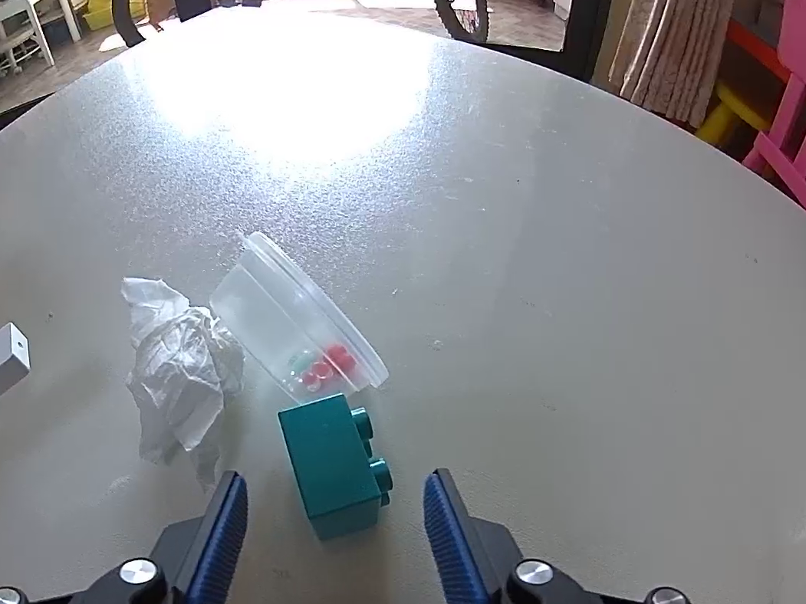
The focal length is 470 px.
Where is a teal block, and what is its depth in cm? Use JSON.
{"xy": [343, 484], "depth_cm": 11.5}
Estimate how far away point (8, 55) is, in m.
1.665
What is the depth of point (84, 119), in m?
0.305
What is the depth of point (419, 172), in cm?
22.6
